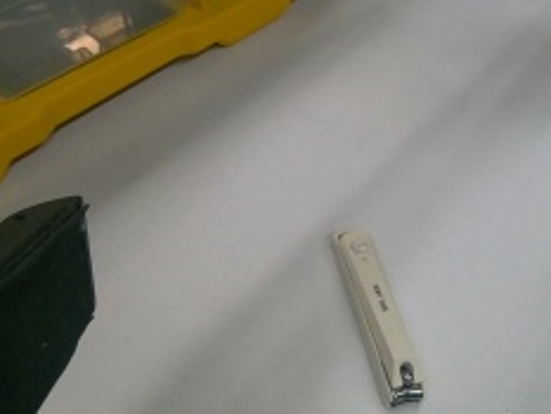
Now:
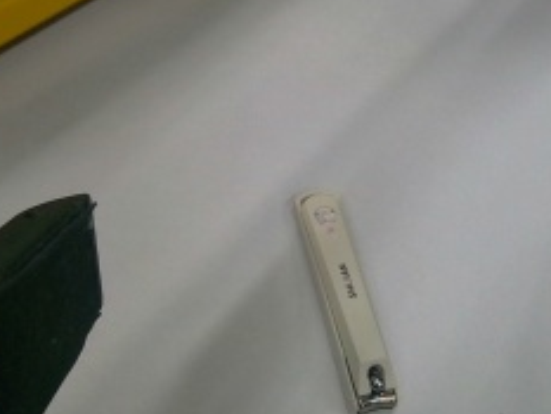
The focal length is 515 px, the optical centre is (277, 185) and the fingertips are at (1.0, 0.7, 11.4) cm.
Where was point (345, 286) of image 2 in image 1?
[379, 302]
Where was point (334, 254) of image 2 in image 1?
[368, 277]
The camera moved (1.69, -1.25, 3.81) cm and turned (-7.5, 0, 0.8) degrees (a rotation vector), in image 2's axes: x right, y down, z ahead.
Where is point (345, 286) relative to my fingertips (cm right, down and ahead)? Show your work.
Same point in image 1: (379, 302)
Lens distortion: small
Corrected for the turn = (379, 302) rotated by (7.5, 0, -0.8) degrees = (378, 231)
Shift in y = 231 - 286 = -55 px
Pixels from centre = 231 - 185 = 46 px
Depth = (focal length × move down - pixels from centre × move ahead) / shift = (515 × (-1.25) - 46 × 3.81) / (-55) = (-643.75 - 175.26) / (-55) = -819.01 / (-55) = 14.9 cm
Right of the camera = (x - centre x) × depth / focal length = (345 - 277) × 14.9 / 515 = 2.0 cm
Down from the camera = (y - centre y) × depth / focal length = (286 - 185) × 14.9 / 515 = 2.9 cm
From the fingertips = (right, down, depth) - fingertips = (2.0, 2.9, 14.9) - (1.0, 0.7, 11.4) = (1.0, 2.2, 3.5) cm
Would closing now pinch that exact spot? no
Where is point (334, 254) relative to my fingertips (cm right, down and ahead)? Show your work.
Same point in image 1: (368, 277)
Lens distortion: small
Corrected for the turn = (368, 277) rotated by (7.5, 0, -0.8) degrees = (367, 207)
Shift in y = 207 - 254 = -47 px
Pixels from centre = 207 - 185 = 22 px
Depth = (focal length × move down - pixels from centre × move ahead) / shift = (515 × (-1.25) - 22 × 3.81) / (-47) = (-643.75 - 83.82) / (-47) = -727.57 / (-47) = 15.5 cm
Right of the camera = (x - centre x) × depth / focal length = (334 - 277) × 15.5 / 515 = 1.7 cm
Down from the camera = (y - centre y) × depth / focal length = (254 - 185) × 15.5 / 515 = 2.1 cm
From the fingertips = (right, down, depth) - fingertips = (1.7, 2.1, 15.5) - (1.0, 0.7, 11.4) = (0.7, 1.4, 4.1) cm
Would closing now pinch that exact spot? no
